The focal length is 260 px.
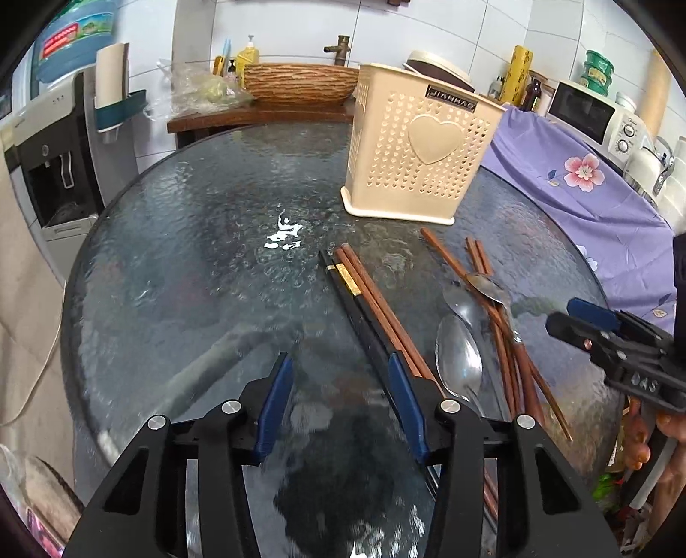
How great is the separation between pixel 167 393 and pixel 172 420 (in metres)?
0.02

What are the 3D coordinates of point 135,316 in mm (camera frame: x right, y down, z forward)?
(-155, 21, 151)

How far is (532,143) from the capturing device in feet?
2.26

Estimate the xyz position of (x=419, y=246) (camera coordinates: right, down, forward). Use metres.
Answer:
(0.076, -0.042, 0.252)

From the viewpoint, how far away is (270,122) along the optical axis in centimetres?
49.6

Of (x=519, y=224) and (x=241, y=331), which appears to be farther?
(x=519, y=224)

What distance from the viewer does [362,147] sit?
0.21 metres

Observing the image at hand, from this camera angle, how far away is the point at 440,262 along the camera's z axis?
242 mm

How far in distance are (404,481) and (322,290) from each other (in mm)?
142

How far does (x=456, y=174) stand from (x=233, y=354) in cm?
26.1

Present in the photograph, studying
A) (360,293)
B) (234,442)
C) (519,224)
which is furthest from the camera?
(519,224)

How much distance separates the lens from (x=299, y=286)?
19.5 centimetres

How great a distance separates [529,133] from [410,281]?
3.365ft

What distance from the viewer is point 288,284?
0.640 feet

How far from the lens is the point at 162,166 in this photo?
1.018 ft

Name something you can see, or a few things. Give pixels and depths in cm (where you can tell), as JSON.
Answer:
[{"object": "gold band", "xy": [348, 279]}, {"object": "large steel spoon", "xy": [459, 361], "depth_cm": 15.2}, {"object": "smaller steel spoon", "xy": [459, 301], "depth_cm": 20.6}]

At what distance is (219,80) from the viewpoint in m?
0.56

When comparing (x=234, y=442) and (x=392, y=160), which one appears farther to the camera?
(x=392, y=160)
